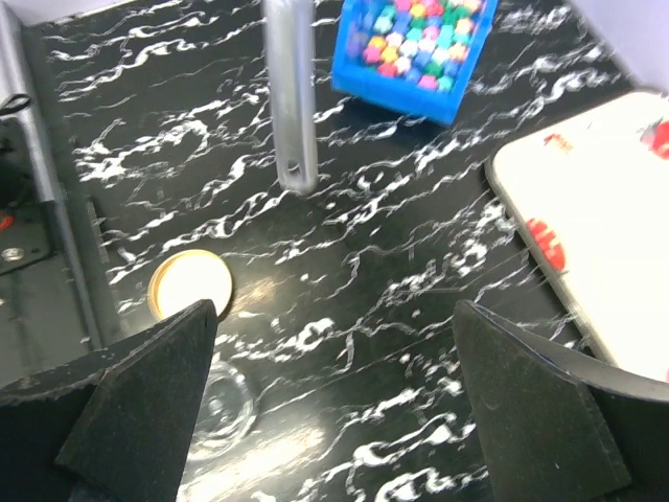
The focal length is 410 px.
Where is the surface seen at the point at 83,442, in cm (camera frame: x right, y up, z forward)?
(-4.6, -3.4, 7.3)

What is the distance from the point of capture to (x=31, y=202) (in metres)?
0.467

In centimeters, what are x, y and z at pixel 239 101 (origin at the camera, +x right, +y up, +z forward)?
(-12.7, 19.7, 52.3)

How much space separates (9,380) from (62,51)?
42.7cm

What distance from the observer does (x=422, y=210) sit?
476 millimetres

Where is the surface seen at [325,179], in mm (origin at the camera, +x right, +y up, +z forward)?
(-16, 91, 489)

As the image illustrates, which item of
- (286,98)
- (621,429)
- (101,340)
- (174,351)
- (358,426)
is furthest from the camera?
(101,340)

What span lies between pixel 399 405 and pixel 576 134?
0.391 metres

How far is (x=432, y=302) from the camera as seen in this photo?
44.2cm

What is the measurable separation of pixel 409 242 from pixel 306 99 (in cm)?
25.2

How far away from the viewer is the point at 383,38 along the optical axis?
53.8 cm

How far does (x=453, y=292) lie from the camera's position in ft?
1.463

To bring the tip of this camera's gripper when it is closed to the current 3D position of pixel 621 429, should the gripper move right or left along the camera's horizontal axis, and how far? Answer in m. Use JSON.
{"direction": "right", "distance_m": 0.044}

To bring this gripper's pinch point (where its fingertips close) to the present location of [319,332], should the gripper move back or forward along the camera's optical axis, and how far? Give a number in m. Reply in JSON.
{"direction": "forward", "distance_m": 0.283}

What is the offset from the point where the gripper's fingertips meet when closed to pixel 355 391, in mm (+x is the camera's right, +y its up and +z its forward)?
(19, -118, 264)

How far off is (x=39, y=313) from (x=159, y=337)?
0.428 m

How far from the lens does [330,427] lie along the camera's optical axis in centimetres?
40.3

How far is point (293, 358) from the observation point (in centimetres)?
42.4

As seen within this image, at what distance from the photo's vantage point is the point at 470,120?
0.516m

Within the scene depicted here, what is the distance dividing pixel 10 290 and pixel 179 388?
0.449m

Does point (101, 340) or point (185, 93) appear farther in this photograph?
point (185, 93)

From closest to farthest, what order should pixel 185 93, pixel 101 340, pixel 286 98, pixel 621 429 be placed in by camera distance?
pixel 621 429 < pixel 286 98 < pixel 101 340 < pixel 185 93

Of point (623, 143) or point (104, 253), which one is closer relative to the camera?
point (104, 253)

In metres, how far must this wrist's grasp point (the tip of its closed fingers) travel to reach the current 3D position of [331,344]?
0.288

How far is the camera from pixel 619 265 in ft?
1.430

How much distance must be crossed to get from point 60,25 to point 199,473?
0.612 m

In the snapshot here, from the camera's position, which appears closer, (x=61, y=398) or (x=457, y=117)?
(x=61, y=398)
